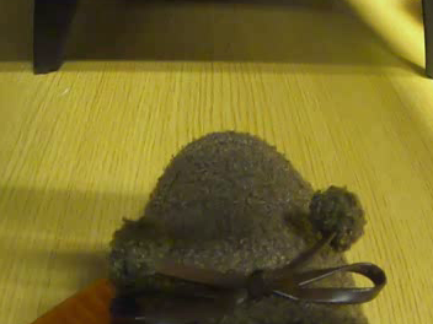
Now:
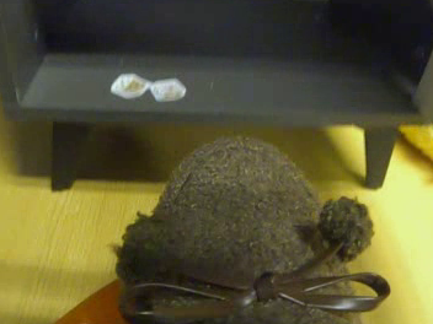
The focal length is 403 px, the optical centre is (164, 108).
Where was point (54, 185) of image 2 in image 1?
[37, 68]
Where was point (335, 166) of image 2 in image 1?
[385, 53]
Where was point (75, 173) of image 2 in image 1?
[64, 55]
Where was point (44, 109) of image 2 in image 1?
out of view
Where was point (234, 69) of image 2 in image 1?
out of view
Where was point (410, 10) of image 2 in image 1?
out of view
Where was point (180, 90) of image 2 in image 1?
out of view
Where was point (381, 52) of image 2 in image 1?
out of view
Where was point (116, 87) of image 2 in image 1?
out of view
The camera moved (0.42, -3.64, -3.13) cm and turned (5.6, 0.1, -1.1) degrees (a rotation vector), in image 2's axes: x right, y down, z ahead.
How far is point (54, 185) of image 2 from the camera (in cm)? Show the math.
In image 1: (37, 68)
Lens distortion: too large to triangulate
Depth by eye ≈ 14.2 cm
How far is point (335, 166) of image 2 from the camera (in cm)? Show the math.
In image 1: (385, 53)
Lens distortion: too large to triangulate
Depth by eye ≈ 15.7 cm
